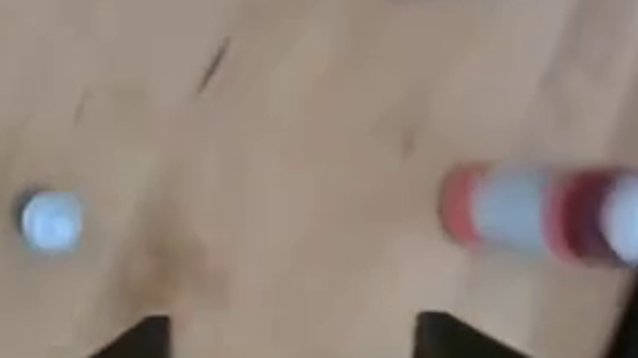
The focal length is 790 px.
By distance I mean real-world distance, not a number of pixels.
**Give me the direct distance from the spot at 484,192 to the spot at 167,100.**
Looks like 12.2 cm.

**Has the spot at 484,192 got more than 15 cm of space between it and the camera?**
Yes.

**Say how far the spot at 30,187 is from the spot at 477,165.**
Looks like 18.1 cm.

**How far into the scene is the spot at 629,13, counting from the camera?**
About 40.1 cm from the camera.

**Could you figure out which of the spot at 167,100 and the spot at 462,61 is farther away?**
The spot at 462,61, I'd say.

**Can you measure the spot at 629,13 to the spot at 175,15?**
Looks like 23.2 cm.

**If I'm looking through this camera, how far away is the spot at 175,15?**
It's about 28.1 cm away.

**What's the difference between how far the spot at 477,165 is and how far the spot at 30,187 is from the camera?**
My estimate is 8.2 cm.

